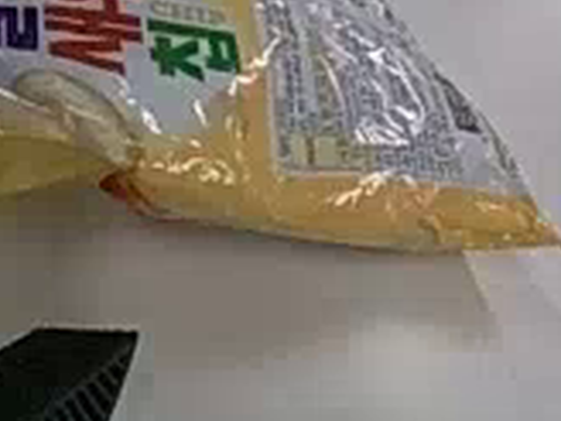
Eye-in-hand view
> What's the range from the camera to the spot at pixel <518, 306>?
It's 30.2cm away.
> The spot at pixel <490, 77> vs the spot at pixel <374, 200>: how much deeper into the scene is the first?
Looks like 17.4cm.
> Please estimate how far the spot at pixel <15, 313> lies from the spot at pixel <518, 306>.
Close to 18.7cm.
> Please determine how far apart the spot at pixel <316, 354> and the spot at pixel <490, 77> are.
About 24.2cm.
> I want to know how far the spot at pixel <316, 354> is from the camera.
Its depth is about 25.3cm.
